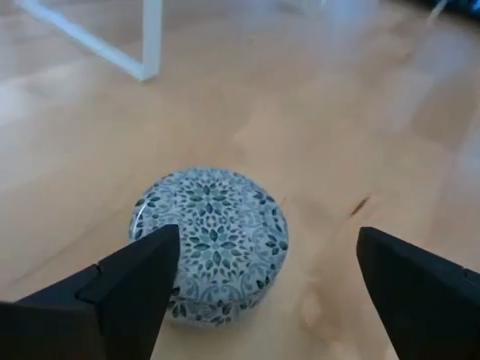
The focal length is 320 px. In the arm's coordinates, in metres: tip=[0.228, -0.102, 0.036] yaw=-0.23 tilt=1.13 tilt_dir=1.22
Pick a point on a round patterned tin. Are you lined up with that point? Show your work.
Round patterned tin: pixel (209, 245)
Where the gripper would land if lowered vertically: (257, 257)
Error right in the picture: about -0.017 m
Error up in the picture: about 0.003 m
Picture right, in the arm's axes = (cos(yaw), sin(yaw)) = (cos(-0.23), sin(-0.23)) = (0.974, -0.228)
Picture up, in the arm's axes = (-sin(yaw), cos(yaw)) = (0.228, 0.974)
Move = error right * picture right + error up * picture up = -0.017 * (0.974, -0.228) + 0.003 * (0.228, 0.974) = (-0.016, 0.007) m
New position = tip + move = (0.228, -0.102) + (-0.016, 0.007) = (0.212, -0.095) m
Distance to move = sqrt((-0.016)^2 + 0.007^2) = 0.017 m
Lined up (within 0.02 m)? 0.017 < 0.02, so yes
